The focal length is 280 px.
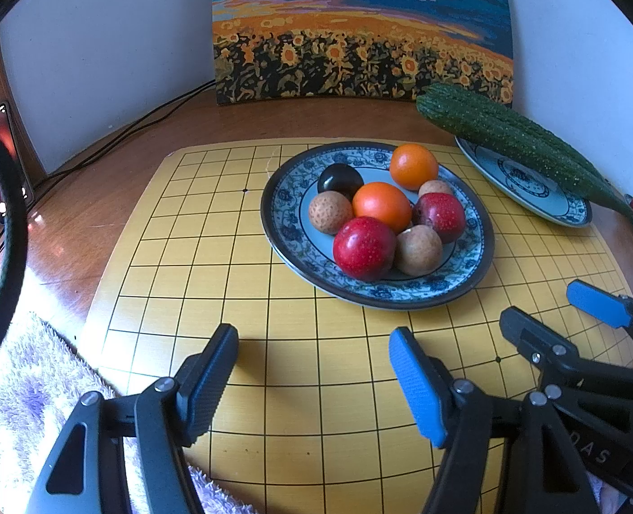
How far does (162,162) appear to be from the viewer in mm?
232

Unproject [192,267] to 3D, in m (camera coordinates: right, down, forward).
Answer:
(-0.072, 0.006, 0.148)

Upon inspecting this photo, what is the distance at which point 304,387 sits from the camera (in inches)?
4.29

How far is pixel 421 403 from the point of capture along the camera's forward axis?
0.240 feet

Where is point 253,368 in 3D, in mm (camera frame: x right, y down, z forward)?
(-28, 50, 114)

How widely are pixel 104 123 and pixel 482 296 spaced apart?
0.50 m

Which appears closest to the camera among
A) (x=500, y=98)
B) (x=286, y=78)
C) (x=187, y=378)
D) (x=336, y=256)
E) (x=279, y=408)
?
(x=187, y=378)

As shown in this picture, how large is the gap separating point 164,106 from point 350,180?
1.140ft

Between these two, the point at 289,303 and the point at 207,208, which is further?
the point at 207,208

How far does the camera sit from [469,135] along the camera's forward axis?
20.6 centimetres

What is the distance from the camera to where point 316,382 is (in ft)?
0.36

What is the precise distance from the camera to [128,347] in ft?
0.38

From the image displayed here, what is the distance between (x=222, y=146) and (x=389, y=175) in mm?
155

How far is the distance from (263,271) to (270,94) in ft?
0.94

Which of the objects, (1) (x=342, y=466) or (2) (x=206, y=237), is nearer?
(1) (x=342, y=466)

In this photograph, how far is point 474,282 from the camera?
12.6 cm

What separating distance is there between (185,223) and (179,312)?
68mm

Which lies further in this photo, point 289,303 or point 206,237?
point 206,237

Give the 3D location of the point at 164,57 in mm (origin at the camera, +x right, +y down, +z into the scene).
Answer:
(-230, -305, 288)

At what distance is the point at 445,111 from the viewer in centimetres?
20.2

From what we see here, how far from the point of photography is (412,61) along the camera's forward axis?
1.006 feet

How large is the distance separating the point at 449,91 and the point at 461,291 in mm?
235

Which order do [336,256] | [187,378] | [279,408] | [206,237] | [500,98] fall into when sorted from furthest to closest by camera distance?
[500,98]
[206,237]
[336,256]
[279,408]
[187,378]
